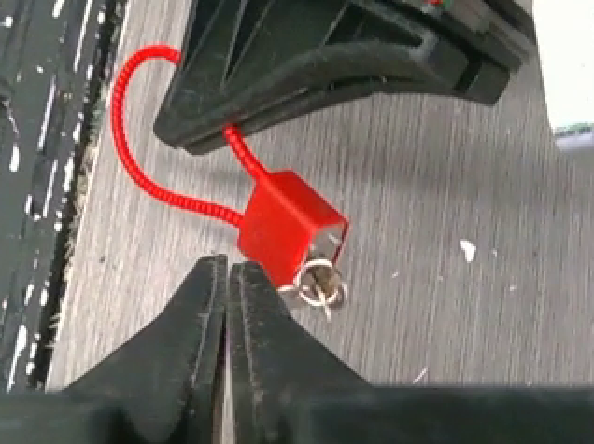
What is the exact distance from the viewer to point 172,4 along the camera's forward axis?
1.246ft

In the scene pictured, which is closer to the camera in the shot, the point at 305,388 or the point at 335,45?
the point at 305,388

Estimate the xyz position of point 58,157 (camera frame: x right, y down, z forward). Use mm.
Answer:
(-122, -33, 366)

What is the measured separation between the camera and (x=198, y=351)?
0.315 feet

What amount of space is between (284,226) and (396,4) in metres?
0.076

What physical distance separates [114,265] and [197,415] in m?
0.293

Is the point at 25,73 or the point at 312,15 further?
the point at 25,73

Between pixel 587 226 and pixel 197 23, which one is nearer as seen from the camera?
pixel 197 23

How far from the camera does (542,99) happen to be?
0.376m

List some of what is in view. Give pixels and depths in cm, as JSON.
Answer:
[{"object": "lock", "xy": [292, 228], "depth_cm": 23.2}, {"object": "key", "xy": [320, 282], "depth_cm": 23.9}]

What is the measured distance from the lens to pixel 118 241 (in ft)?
1.185

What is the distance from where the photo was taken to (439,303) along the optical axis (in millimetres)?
361

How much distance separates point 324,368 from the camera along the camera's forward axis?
91 millimetres

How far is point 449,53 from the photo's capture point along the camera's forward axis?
203 millimetres

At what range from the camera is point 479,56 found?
0.714ft

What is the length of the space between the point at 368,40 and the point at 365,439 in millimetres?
193

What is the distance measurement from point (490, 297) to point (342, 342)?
74 millimetres

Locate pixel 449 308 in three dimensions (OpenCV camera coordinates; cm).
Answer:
(7.2, 4.1, 36.0)
